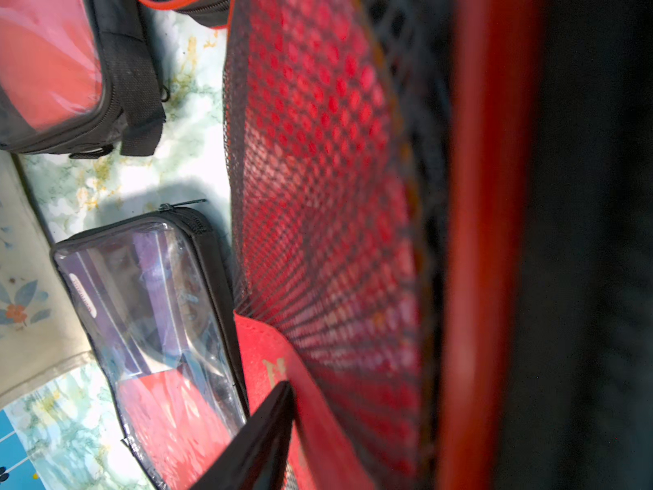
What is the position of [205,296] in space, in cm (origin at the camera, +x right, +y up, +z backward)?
(-7.2, -2.9, -17.7)

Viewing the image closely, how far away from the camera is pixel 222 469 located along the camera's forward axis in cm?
7.0

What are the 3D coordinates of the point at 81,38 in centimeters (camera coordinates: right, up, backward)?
(-14.0, 11.1, -17.6)

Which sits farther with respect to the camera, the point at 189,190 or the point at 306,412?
the point at 189,190

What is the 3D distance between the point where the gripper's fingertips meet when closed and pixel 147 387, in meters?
0.207

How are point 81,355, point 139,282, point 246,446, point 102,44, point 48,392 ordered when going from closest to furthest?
point 246,446 → point 102,44 → point 139,282 → point 81,355 → point 48,392

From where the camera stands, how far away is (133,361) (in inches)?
8.99

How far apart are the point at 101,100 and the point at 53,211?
0.166 m

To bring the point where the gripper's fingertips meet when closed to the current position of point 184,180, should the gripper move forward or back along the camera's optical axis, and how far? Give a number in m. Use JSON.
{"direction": "forward", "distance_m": 0.105}

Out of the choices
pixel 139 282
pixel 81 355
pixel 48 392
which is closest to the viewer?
pixel 139 282

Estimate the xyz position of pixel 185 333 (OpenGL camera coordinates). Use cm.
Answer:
(-9.1, -5.4, -19.5)

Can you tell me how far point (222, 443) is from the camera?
0.212 m

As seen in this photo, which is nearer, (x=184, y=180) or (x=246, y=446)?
(x=246, y=446)

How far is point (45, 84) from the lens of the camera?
0.203m

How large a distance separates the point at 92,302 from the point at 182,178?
4.42 inches

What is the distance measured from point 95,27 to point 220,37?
0.217 ft

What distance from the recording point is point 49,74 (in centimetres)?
19.9

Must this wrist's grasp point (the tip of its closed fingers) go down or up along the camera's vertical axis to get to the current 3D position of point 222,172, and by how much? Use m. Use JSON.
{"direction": "up", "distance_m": 0.092}

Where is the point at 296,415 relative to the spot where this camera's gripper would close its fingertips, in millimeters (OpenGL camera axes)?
(-22, -2, 4)

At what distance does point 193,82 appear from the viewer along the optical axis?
0.178 m

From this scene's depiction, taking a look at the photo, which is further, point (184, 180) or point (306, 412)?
point (184, 180)

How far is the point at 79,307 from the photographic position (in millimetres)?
236

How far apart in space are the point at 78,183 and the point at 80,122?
8.5 centimetres

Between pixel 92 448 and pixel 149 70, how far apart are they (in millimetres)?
426

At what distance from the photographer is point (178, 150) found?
0.646ft

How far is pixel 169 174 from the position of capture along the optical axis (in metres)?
0.206

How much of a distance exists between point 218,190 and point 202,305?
0.068 m
